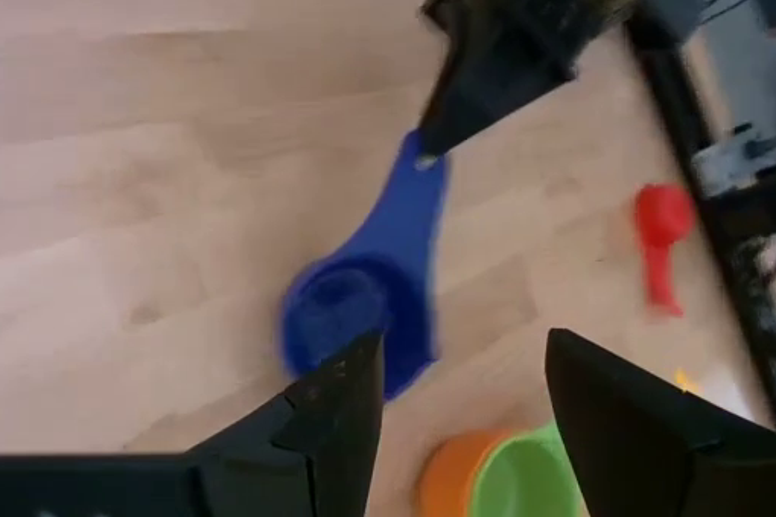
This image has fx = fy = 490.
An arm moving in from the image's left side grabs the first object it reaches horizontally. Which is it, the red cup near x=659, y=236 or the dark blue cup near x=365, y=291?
The dark blue cup
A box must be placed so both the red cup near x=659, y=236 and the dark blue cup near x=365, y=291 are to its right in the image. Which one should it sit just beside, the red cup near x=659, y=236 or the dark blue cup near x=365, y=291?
The dark blue cup
